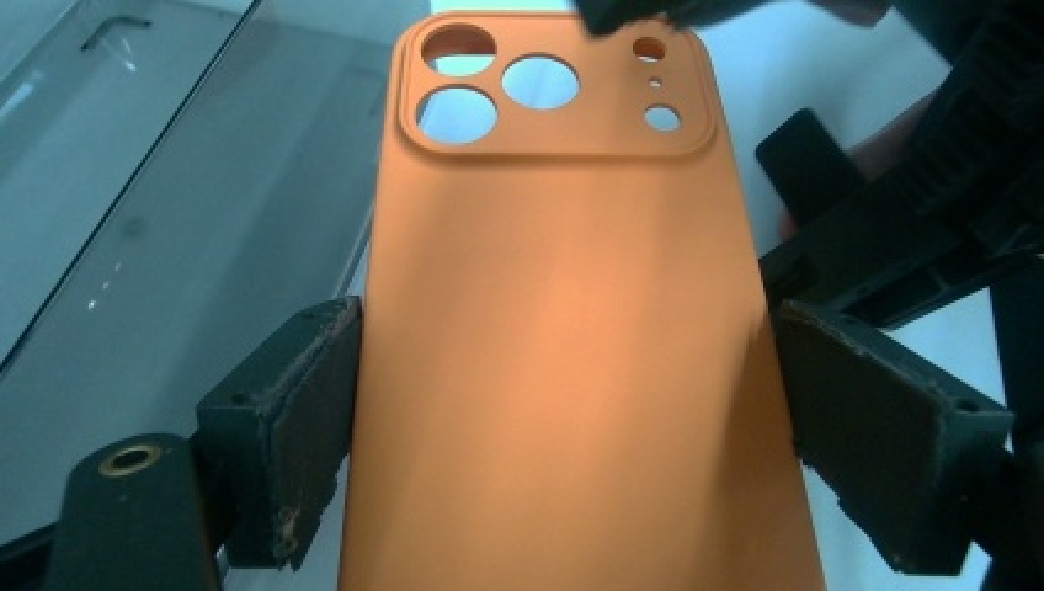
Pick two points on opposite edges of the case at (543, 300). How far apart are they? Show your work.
Actual size ≈ 6.8 cm
Endpoints: (365, 300), (764, 300)
Apparent size = 764 - 365 = 399 px
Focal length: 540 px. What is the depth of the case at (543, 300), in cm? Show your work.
Distance = focal length × actual size / apparent size = 540 × 6.8 / 399 = 9.2 cm
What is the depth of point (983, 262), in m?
0.12
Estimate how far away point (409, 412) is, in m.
0.08
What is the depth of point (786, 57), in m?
0.24
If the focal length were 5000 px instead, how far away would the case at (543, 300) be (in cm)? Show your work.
Distance = focal length × actual size / apparent size = 5000 × 6.8 / 399 = 85.2 cm
